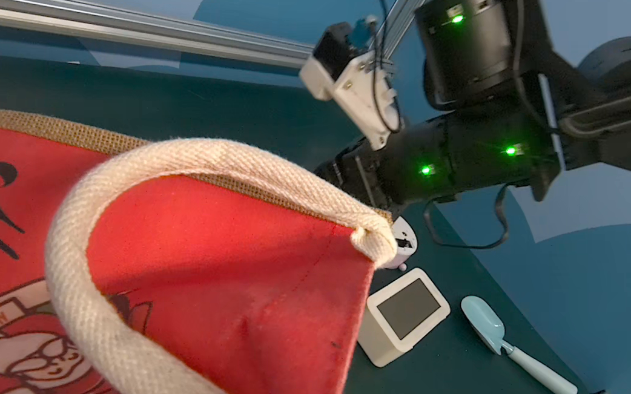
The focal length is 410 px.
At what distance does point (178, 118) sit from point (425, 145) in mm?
373

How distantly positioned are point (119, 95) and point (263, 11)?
265mm

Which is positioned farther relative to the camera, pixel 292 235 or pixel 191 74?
pixel 191 74

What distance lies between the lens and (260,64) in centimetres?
72.2

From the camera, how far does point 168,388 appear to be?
0.110 m

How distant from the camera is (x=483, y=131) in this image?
27.0 cm

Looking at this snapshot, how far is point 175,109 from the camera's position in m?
0.561

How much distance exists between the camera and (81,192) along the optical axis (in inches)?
5.43

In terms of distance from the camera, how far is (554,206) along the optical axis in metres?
0.658

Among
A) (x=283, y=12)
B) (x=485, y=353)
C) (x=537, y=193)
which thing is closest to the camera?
(x=537, y=193)

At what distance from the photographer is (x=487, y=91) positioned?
0.845 ft

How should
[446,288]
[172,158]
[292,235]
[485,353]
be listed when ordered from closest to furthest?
[172,158] → [292,235] → [485,353] → [446,288]

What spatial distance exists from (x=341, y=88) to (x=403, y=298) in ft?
0.924

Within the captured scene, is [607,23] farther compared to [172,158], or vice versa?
[607,23]

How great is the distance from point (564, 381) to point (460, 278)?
0.650 feet

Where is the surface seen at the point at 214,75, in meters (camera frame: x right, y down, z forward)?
(-0.166, -0.181, 0.683)

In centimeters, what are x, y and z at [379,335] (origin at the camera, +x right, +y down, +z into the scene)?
(7.1, 14.6, 44.3)

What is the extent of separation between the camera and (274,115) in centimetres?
67.4

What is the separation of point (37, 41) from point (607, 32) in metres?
0.754

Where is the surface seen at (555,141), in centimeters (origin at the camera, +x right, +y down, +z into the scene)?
(14.9, -3.1, 25.9)

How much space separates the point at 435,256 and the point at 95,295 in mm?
603

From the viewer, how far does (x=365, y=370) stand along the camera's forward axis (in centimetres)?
44.3

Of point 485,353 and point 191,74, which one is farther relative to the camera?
point 191,74
